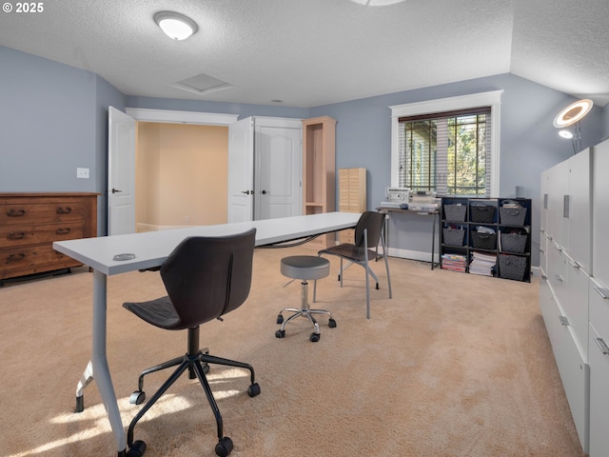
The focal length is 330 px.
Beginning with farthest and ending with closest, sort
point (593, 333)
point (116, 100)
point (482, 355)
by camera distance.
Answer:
1. point (116, 100)
2. point (482, 355)
3. point (593, 333)

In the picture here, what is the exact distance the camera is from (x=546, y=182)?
2307 millimetres

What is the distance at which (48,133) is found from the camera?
401 centimetres

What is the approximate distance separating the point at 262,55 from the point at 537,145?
11.4 ft

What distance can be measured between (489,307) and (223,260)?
2.60 meters

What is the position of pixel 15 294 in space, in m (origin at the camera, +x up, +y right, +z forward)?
(-0.62, -2.71, 3.11)

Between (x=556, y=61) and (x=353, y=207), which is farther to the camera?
(x=353, y=207)

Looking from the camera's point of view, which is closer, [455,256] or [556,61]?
[556,61]

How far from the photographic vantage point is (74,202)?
368 cm

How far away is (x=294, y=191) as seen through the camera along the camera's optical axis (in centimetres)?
606

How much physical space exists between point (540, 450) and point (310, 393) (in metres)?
0.95

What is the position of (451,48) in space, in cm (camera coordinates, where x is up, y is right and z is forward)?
(193, 157, 355)

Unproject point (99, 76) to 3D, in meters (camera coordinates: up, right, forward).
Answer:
(2.05, -2.77, 4.48)

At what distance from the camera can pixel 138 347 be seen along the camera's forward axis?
2092 mm

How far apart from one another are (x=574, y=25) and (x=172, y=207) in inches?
296

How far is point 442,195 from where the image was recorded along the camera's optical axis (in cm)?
470

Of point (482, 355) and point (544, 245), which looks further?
point (544, 245)

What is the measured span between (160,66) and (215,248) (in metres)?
3.91

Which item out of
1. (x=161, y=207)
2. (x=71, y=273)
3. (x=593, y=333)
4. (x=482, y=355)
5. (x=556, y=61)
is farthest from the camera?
(x=161, y=207)

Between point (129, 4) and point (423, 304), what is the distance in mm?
3630

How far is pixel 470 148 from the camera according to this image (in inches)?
177

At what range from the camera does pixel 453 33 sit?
10.6ft

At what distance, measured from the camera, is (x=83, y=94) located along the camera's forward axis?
4293 millimetres
